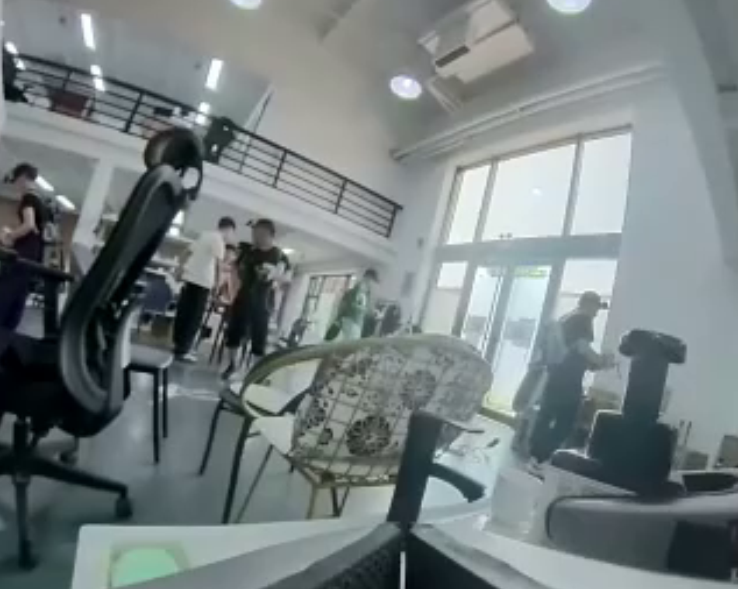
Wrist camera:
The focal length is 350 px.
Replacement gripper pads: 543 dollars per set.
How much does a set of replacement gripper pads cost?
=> A set costs 543 dollars.
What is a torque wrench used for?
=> It is used to tighten a bolt or nut to a specific torque.
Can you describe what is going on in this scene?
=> Several people are standing or walking in a bright, high-ceilinged indoor space with an upper level behind a black railing. Chairs and a white tabletop are in the foreground, and tall windows with glass doors let in daylight.
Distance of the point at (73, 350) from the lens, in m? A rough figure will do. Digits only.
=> 0.7
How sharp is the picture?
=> It is rather soft and blurry, with little fine detail on the people.
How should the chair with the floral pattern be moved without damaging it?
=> Lift it by its frame.
